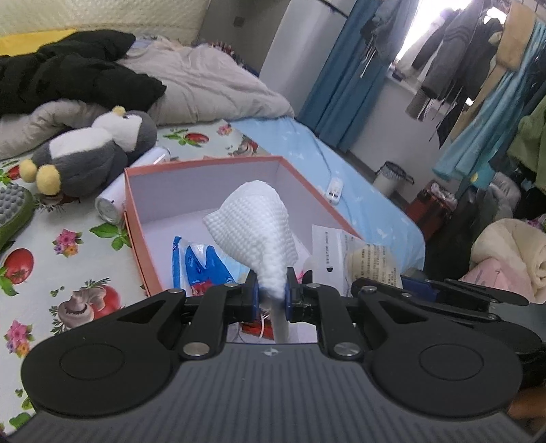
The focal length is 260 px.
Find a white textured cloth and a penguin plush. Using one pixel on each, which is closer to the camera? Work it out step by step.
White textured cloth: pixel (254, 225), depth ~ 15.5 cm
Penguin plush: pixel (92, 153), depth ~ 34.9 cm
Compare the depths: 15.5 < 34.9
Closer to the camera: white textured cloth
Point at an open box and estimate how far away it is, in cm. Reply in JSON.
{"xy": [204, 191], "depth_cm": 45.3}
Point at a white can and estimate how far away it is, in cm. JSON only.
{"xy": [112, 201], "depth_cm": 35.6}
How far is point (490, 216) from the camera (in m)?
1.13
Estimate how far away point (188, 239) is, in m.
0.42
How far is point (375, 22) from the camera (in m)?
1.07
